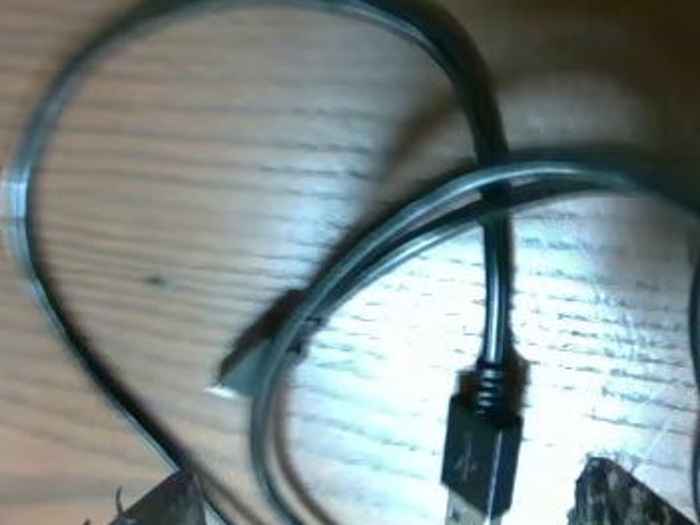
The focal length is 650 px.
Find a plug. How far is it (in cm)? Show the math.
Position in the image: (485, 430)
Opposite edges: (441, 474), (514, 484)
Size in pixels = √((514 - 441)² + (484 - 474)²) = 74 px
Physical size ≈ 1.5 cm
Depth = focal length · physical size / size in pixels = 650 · 1.5 / 74 = 13.2 cm
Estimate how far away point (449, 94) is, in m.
0.107
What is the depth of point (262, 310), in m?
0.139
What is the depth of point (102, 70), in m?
0.122
